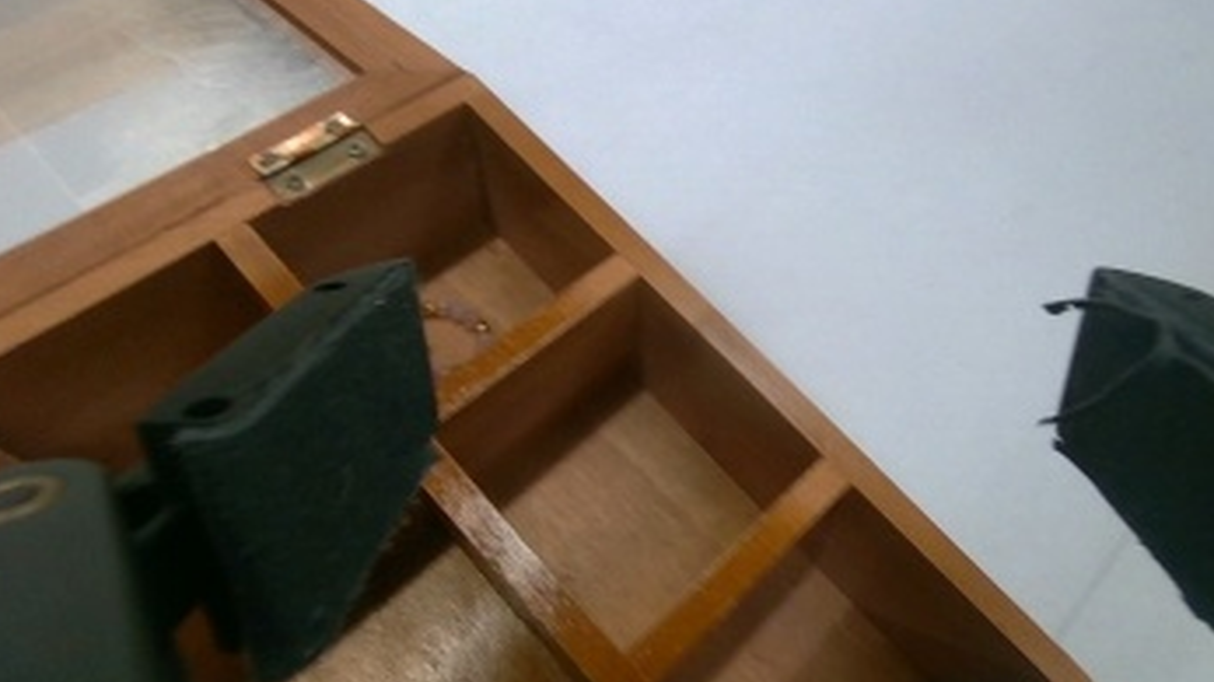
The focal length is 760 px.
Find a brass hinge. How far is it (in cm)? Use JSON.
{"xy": [334, 148], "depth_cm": 17.2}
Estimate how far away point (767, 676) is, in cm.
18.2
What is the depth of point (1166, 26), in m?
0.315
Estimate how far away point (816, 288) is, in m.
0.235
